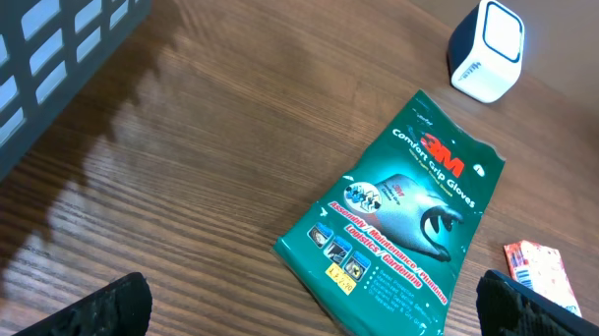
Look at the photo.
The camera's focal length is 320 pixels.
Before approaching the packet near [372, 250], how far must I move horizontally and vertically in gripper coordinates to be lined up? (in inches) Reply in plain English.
Aligning the claw with the packet near [372, 250] in the tool frame takes 1.7 inches to the right and 3.1 inches down.
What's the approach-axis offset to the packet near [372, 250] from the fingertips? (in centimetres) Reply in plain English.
To be level with the packet near [372, 250], the gripper must still advance 11.6 centimetres.
